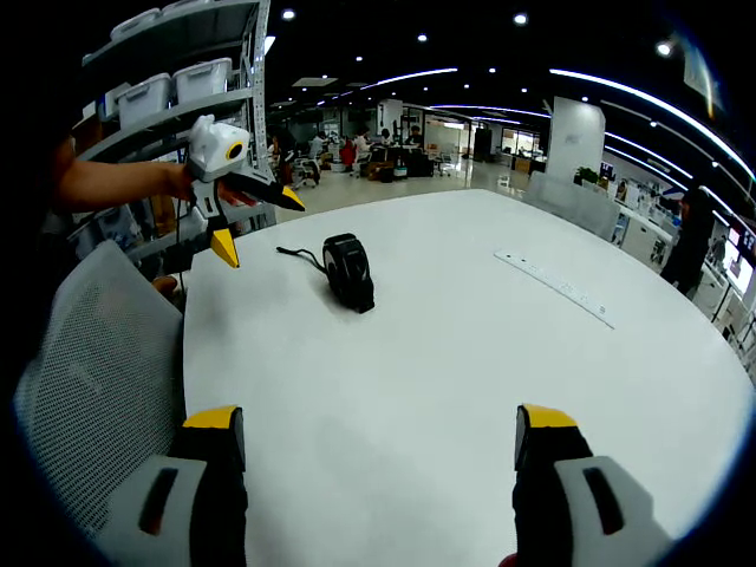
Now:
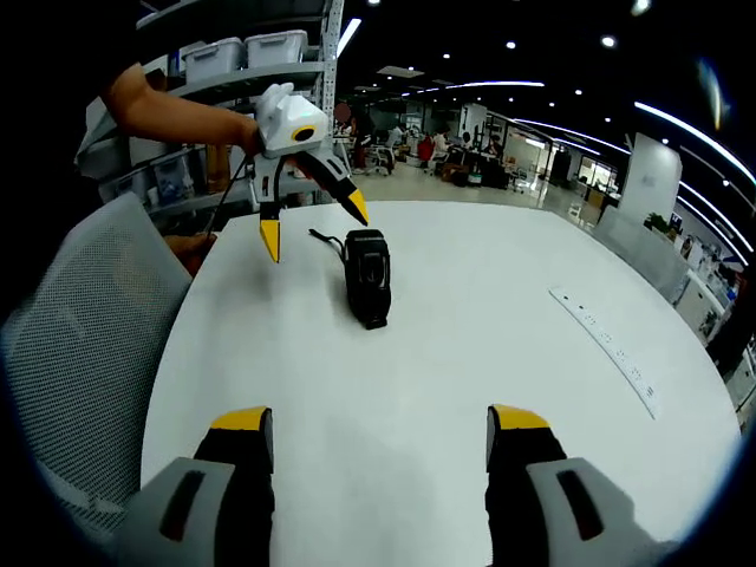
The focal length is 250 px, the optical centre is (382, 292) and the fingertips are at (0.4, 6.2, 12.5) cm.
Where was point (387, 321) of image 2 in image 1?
[374, 303]
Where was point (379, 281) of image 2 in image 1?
[362, 273]
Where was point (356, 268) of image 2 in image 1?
[341, 267]
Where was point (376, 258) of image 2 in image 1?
[357, 254]
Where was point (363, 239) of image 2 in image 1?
[341, 242]
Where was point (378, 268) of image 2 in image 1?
[361, 262]
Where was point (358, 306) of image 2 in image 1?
[348, 297]
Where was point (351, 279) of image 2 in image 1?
[335, 278]
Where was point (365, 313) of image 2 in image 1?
[356, 301]
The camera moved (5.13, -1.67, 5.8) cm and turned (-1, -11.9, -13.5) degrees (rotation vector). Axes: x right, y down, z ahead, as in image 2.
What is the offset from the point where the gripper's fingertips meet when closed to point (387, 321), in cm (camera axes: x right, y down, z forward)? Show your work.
Same point in image 1: (374, 303)
Lens distortion: small
With the camera's turn undone = (374, 303) rotated by (1, 11.9, 13.5) degrees = (424, 303)
Disparity in x = 424 - 387 = 37 px
Pixels from centre = 424 - 382 = 42 px
Depth = (focal length · move right - pixels from centre · move ahead) / disparity = (250 · 5.13 - 42 · 5.8) / 37 = (1282.5 - 243.6) / 37 = 1038.9 / 37 = 28.1 cm
Right of the camera = (x - centre x) · depth / focal length = (387 - 382) · 28.1 / 250 = 0.6 cm
Down from the camera = (y - centre y) · depth / focal length = (321 - 292) · 28.1 / 250 = 3.3 cm
Offset = (right, down, depth) - fingertips = (0.6, 3.3, 28.1) - (0.4, 6.2, 12.5) = (0.2, -2.9, 15.6) cm
If I closed now, would that point be between the fingertips? no
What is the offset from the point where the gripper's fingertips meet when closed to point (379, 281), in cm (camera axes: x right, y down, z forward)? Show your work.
Same point in image 1: (362, 273)
Lens distortion: small
With the camera's turn undone = (362, 273) rotated by (1, 11.9, 13.5) degrees = (419, 270)
Disparity in x = 419 - 379 = 40 px
Pixels from centre = 419 - 382 = 37 px
Depth = (focal length · move right - pixels from centre · move ahead) / disparity = (250 · 5.13 - 37 · 5.8) / 40 = (1282.5 - 214.6) / 40 = 1067.9 / 40 = 26.7 cm
Right of the camera = (x - centre x) · depth / focal length = (379 - 382) · 26.7 / 250 = -0.3 cm
Down from the camera = (y - centre y) · depth / focal length = (281 - 292) · 26.7 / 250 = -1.2 cm
Offset = (right, down, depth) - fingertips = (-0.3, -1.2, 26.7) - (0.4, 6.2, 12.5) = (-0.7, -7.4, 14.2) cm
If I closed now, would that point be between the fingertips? no
